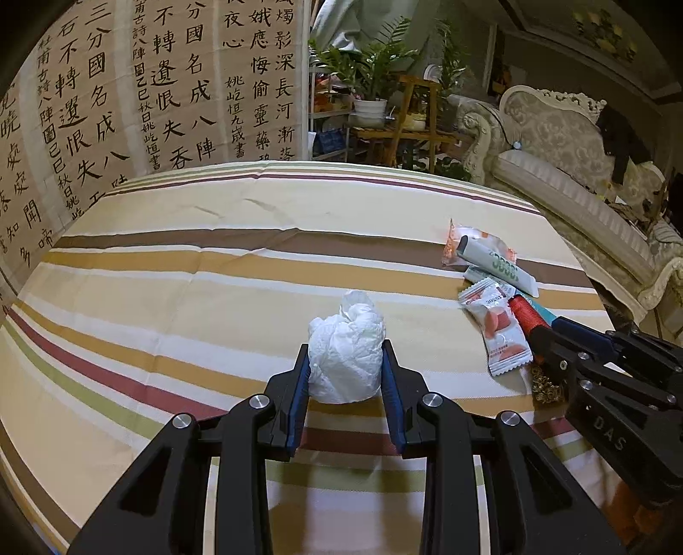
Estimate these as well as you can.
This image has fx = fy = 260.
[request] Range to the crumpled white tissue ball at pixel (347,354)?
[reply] About 98 mm.
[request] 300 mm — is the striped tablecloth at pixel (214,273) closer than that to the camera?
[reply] Yes.
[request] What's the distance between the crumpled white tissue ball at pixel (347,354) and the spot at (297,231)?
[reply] About 153 mm.
